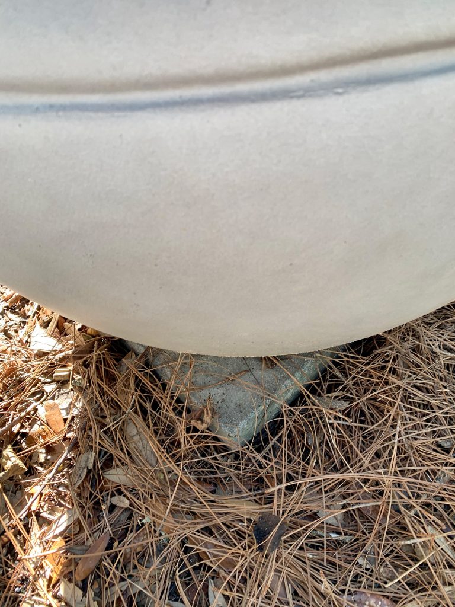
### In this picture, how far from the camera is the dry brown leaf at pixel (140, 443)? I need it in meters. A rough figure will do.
Around 0.93 meters.

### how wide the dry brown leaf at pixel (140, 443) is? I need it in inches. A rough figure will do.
1 inch

